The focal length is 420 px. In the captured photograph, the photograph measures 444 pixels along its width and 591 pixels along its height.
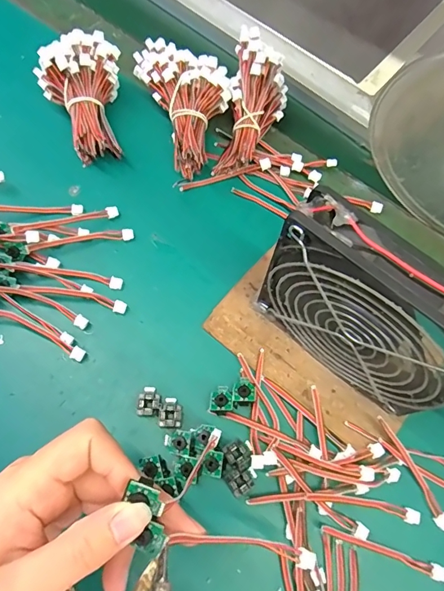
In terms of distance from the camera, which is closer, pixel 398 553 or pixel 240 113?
pixel 398 553

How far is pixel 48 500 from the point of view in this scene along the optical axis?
0.17 m

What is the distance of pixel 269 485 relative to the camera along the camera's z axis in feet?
0.85

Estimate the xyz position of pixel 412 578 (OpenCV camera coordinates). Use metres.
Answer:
(0.111, 0.165, 0.246)

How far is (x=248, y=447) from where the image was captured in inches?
10.49

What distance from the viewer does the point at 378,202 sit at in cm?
33.8

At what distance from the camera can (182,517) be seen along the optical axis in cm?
19.0

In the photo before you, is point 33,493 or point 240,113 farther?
point 240,113

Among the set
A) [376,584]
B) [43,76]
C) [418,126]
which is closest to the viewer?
[376,584]

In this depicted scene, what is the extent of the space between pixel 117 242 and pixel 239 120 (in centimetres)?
13.8

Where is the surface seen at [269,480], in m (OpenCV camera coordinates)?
(0.029, 0.114, 0.259)

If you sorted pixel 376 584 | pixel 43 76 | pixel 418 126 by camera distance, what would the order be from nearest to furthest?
pixel 376 584 → pixel 418 126 → pixel 43 76

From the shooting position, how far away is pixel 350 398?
283 mm

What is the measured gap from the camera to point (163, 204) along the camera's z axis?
342 millimetres

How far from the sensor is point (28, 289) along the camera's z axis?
29.3cm

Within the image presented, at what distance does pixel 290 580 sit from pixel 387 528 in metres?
0.07

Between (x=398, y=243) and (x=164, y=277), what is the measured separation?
0.17 metres

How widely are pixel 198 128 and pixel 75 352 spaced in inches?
7.61

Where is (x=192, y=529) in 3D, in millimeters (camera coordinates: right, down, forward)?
(-13, 105, 189)

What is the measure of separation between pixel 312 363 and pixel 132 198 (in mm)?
194

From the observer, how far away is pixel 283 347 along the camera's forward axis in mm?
294

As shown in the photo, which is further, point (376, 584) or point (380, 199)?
point (380, 199)

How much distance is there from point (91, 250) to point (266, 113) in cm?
18.0
